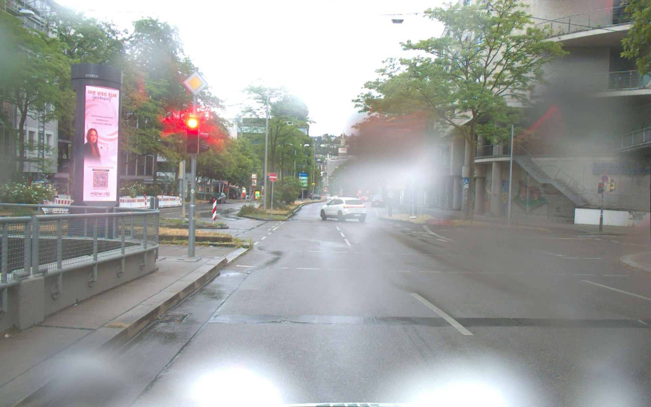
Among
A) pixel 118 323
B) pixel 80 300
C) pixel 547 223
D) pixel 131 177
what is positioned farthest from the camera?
pixel 131 177

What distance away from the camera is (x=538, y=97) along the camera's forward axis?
4183 centimetres

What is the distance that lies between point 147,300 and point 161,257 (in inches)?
184

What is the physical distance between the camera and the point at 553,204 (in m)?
42.1

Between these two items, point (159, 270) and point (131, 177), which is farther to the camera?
point (131, 177)

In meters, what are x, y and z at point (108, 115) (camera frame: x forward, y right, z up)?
(16.65, -6.76, 2.44)

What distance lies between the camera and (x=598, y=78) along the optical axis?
4174 centimetres

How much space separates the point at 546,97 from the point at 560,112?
4.61 meters

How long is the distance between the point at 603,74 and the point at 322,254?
35.2 metres

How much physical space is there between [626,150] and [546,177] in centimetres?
583

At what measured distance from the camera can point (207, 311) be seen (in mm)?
7651

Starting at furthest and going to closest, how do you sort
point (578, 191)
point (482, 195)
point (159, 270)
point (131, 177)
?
point (131, 177) → point (482, 195) → point (578, 191) → point (159, 270)

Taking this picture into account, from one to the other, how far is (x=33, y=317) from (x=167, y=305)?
6.38 ft

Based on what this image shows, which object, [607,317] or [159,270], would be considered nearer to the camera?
[607,317]

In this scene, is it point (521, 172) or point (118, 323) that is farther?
point (521, 172)

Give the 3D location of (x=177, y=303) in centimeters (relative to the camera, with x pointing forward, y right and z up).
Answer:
(794, -223, -143)

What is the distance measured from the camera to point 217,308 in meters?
7.84

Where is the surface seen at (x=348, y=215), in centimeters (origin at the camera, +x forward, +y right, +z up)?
(3669, 116, -95)

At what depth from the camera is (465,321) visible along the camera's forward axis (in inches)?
280

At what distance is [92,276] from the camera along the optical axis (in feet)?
24.1

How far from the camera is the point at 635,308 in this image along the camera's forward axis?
324 inches

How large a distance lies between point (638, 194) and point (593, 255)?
80.1 feet

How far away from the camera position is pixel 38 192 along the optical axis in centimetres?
3533
